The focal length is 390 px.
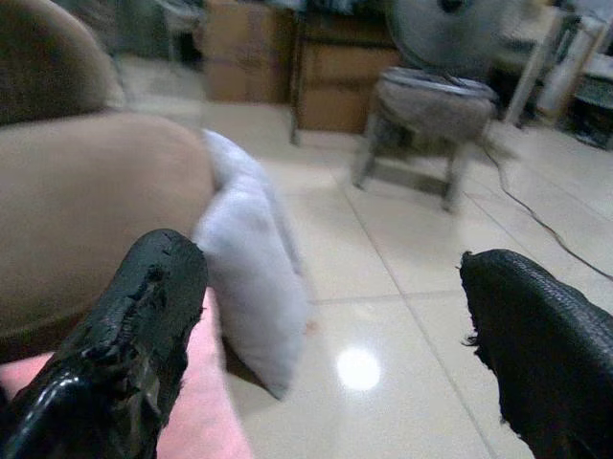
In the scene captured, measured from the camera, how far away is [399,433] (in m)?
0.773

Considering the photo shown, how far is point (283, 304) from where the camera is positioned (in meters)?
0.763

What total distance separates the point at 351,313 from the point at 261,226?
16.50 inches

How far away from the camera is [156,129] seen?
863 millimetres

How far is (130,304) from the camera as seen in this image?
0.066 m

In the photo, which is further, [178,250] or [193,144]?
[193,144]

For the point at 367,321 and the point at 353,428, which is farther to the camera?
the point at 367,321

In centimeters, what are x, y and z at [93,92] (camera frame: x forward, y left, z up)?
(96.1, 51.7, 32.9)

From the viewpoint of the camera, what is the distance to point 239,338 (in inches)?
27.97

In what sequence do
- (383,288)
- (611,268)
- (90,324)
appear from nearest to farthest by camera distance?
(90,324) < (383,288) < (611,268)

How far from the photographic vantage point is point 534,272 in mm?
79

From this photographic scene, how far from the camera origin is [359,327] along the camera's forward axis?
972 mm

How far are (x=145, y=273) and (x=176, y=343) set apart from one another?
0.015 metres

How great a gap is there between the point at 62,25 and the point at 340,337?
0.963 meters

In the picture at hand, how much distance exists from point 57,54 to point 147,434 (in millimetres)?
1061

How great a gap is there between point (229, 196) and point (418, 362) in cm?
58.3

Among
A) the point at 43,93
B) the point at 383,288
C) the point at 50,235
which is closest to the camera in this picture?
the point at 50,235

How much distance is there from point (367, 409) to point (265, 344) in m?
0.264

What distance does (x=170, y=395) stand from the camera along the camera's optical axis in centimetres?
7.2

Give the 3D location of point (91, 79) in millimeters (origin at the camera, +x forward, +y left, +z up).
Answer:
(950, 516, 356)

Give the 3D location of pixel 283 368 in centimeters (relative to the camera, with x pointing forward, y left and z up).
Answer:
(77.9, 4.0, -28.6)

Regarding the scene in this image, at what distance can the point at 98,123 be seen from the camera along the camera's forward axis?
855mm

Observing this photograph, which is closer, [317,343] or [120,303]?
[120,303]
